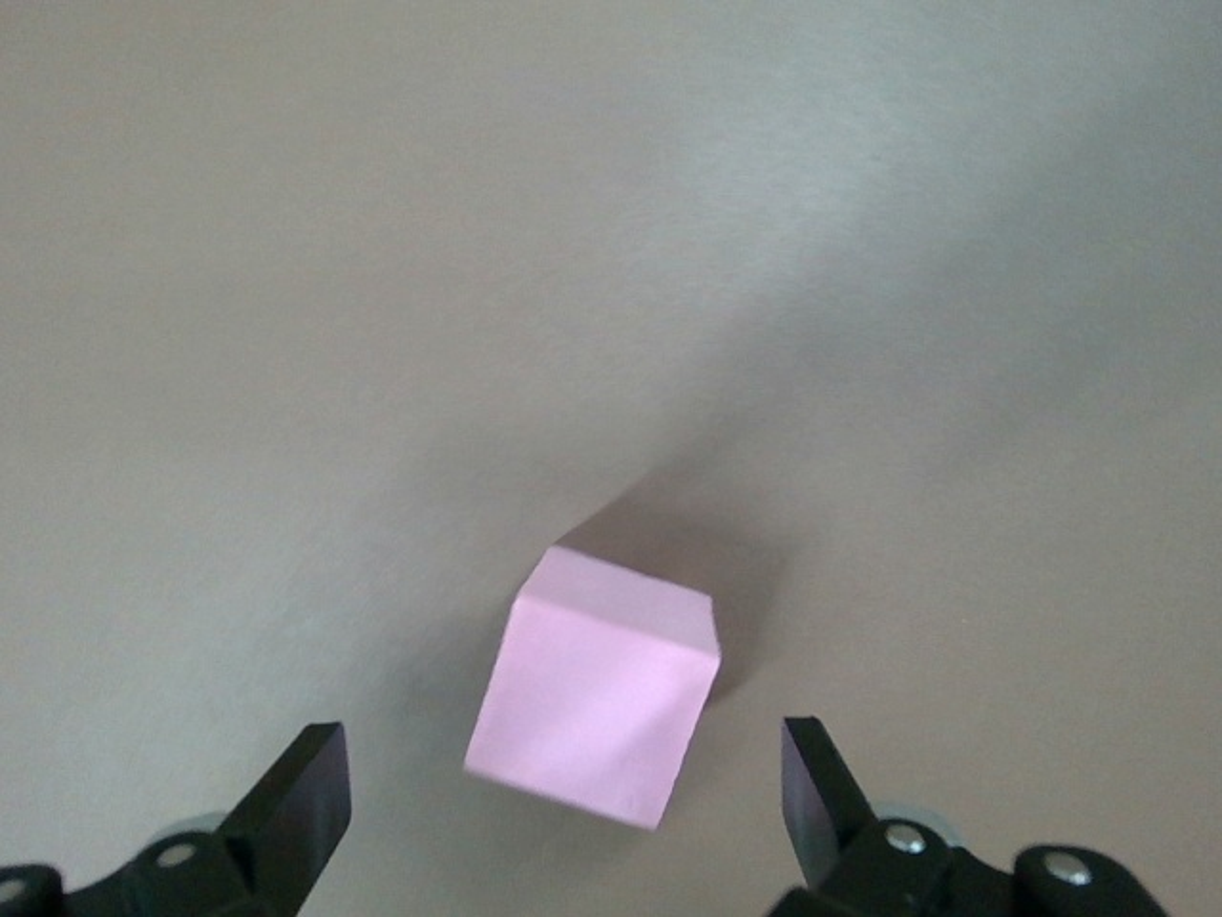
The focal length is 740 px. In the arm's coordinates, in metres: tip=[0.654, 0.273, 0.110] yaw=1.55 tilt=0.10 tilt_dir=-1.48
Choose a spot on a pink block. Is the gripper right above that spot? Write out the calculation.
Pink block: at (608, 660)
Going straight down, the gripper lands at: (594, 644)
Offset right in the picture: about 0.004 m
Offset up in the picture: about -0.005 m
Picture right, in the arm's axes = (cos(yaw), sin(yaw)) = (cos(1.55), sin(1.55)) = (0.021, 1.000)
Picture up, in the arm's axes = (-sin(yaw), cos(yaw)) = (-1.000, 0.021)
Move = offset right * picture right + offset up * picture up = 0.004 * (0.021, 1.000) + (-0.005) * (-1.000, 0.021) = (0.005, 0.004) m
Goal = tip + move = (0.654, 0.273) + (0.005, 0.004) = (0.659, 0.277) m
Length of the move = sqrt(0.005^2 + 0.004^2) = 0.006 m
Lined up (within 0.02 m)? 0.006 < 0.02, so yes
